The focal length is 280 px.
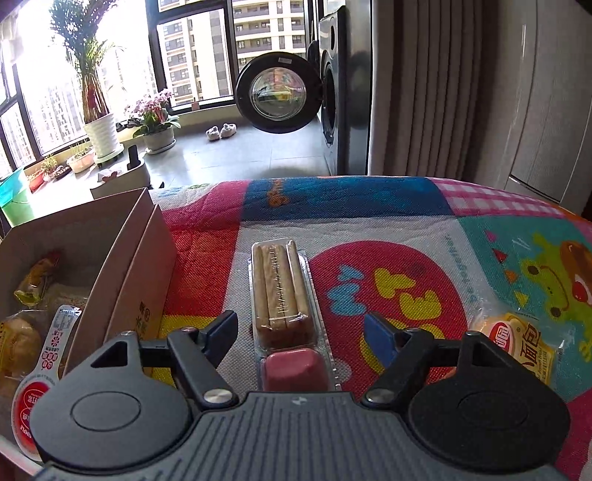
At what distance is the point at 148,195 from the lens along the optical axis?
0.575 ft

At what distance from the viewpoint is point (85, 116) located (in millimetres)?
1625

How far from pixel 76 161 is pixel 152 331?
281.9 cm

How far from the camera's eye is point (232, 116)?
7.058 ft

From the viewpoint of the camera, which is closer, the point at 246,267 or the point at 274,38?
the point at 246,267

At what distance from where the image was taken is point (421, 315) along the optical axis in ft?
0.54

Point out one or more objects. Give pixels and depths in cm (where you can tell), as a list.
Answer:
- red-lidded jelly cup (40,370)
- yellow bread pack (518,344): 10.3 cm
- colourful cartoon play mat (407,237): 21.8 cm
- washing machine (333,93)
- cardboard box (144,259): 15.8 cm

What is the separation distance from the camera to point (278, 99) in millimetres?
1440

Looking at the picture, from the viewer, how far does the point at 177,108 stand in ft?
6.79

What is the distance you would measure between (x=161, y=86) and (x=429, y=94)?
2334 millimetres

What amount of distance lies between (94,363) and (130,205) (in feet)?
0.49

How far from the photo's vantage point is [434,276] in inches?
7.40

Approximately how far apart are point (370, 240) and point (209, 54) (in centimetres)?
246.1

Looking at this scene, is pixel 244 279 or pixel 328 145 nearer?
pixel 244 279

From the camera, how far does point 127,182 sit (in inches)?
33.20

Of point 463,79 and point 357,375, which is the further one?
point 463,79

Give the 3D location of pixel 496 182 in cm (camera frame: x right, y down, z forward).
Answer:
(46.5, -16.3, 52.4)

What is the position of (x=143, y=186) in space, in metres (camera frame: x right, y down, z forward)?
(-0.592, -0.240, 0.893)
